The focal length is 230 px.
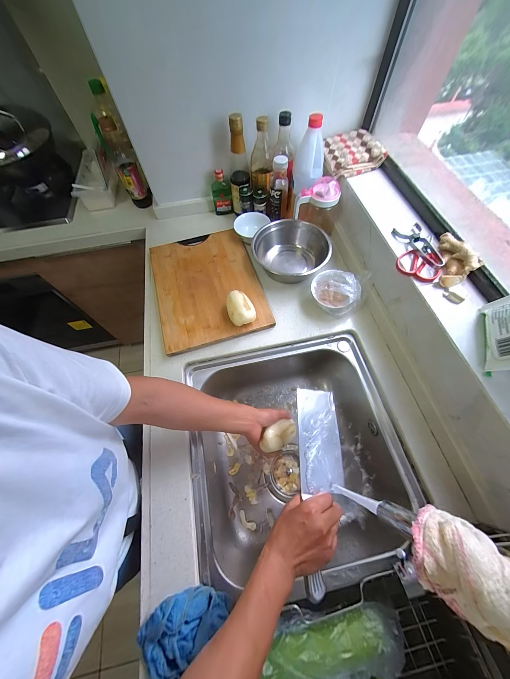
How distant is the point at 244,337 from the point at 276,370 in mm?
177

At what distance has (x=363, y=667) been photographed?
362 millimetres

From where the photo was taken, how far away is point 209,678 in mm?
244

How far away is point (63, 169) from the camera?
0.926 meters

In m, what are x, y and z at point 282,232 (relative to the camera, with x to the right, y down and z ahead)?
(0.083, -0.321, 0.701)

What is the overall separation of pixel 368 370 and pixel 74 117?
146.0 cm

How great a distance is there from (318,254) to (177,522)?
0.681m

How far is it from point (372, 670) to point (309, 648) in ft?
0.367

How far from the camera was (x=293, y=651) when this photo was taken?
357 millimetres

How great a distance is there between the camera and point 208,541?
1.429 feet

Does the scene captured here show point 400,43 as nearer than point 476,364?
No

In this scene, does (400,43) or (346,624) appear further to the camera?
(400,43)

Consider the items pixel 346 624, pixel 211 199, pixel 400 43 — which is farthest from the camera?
pixel 211 199

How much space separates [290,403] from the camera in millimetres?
715

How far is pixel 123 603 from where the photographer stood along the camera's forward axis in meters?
1.029

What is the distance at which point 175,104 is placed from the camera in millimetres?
684

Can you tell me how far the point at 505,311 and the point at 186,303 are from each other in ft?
2.144

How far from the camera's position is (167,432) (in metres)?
0.499

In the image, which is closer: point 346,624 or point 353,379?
point 346,624

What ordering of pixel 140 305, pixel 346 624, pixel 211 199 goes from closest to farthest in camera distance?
pixel 346 624, pixel 211 199, pixel 140 305

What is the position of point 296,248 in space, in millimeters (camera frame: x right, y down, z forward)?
(126, -279, 716)

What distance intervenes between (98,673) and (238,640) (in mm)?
1320

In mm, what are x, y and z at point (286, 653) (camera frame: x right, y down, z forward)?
(47, 476, 355)
